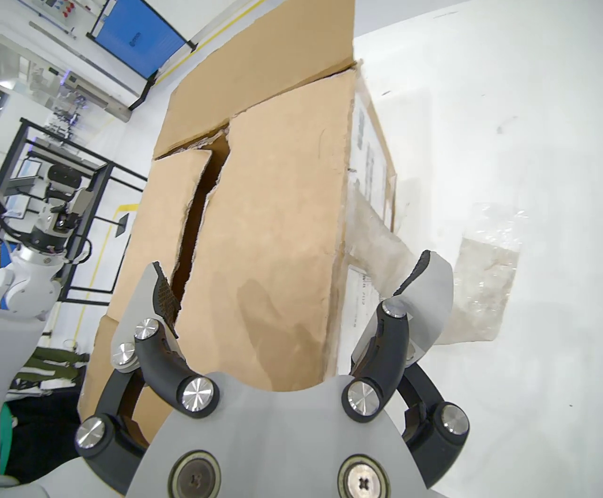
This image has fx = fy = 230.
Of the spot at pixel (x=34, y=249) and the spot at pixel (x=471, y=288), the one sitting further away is the spot at pixel (x=34, y=249).
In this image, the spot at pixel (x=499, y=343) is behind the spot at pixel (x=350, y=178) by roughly 34 mm.
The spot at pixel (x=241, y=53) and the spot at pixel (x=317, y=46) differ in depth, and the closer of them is the spot at pixel (x=317, y=46).
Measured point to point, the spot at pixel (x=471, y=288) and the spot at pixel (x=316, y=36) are 269 mm apart.
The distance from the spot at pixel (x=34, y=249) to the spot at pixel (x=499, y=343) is 673 mm.
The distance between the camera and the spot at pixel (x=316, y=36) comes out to 185 mm.
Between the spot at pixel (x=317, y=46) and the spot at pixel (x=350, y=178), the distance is 126 mm.
